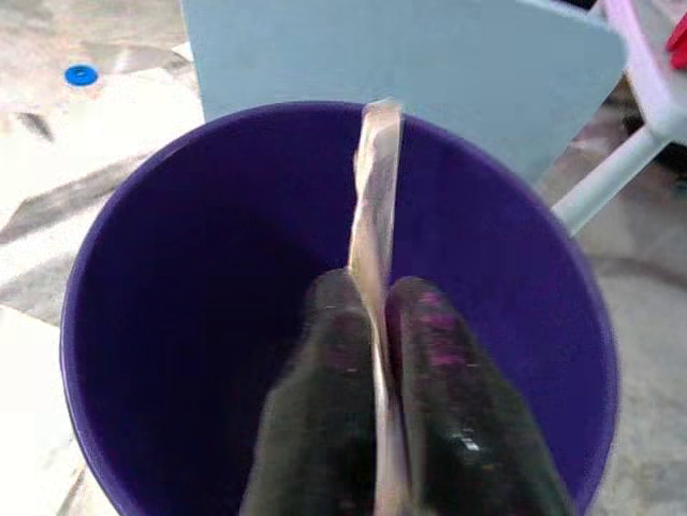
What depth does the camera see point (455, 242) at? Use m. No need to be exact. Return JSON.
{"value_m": 0.34}
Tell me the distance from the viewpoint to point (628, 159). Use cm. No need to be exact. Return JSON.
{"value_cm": 72}
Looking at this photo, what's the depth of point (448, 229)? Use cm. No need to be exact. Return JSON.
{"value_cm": 34}
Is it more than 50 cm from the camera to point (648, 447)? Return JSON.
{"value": true}
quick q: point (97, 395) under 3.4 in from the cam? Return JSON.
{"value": false}
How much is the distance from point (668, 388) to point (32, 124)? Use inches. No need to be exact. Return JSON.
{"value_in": 58}
